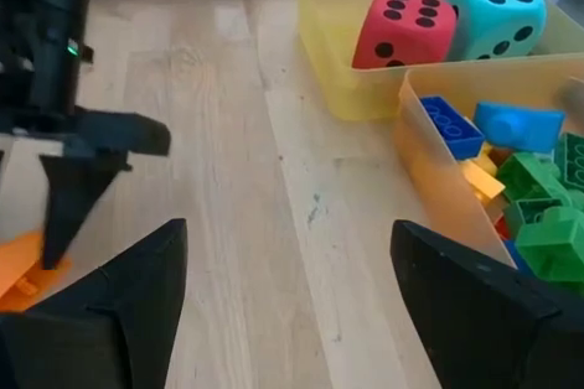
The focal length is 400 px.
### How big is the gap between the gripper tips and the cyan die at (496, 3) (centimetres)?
Estimated at 38.1cm.

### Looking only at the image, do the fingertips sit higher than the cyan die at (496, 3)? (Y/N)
N.

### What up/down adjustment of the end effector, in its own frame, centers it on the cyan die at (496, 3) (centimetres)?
You'd move 7.0cm up.

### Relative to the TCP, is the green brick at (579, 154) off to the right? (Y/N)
Y

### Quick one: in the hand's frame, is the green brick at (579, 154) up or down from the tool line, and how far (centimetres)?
Shift 5.1cm down.

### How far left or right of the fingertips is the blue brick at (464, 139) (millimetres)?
It's 149mm to the right.

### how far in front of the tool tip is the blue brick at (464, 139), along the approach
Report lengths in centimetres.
19.9cm ahead.

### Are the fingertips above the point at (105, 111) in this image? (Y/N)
N.

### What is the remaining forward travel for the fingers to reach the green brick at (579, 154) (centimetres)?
22.3cm ahead.

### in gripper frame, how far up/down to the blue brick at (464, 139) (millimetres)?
Move 31mm down.

